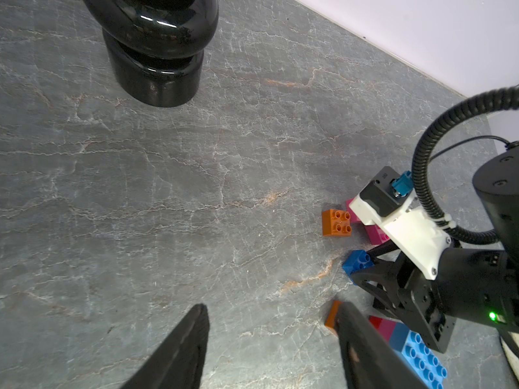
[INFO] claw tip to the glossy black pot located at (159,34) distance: 0.203 m
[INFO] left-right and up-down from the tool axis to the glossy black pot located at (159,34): left: 0.087 m / up: 0.114 m
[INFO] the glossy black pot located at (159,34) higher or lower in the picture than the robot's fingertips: higher
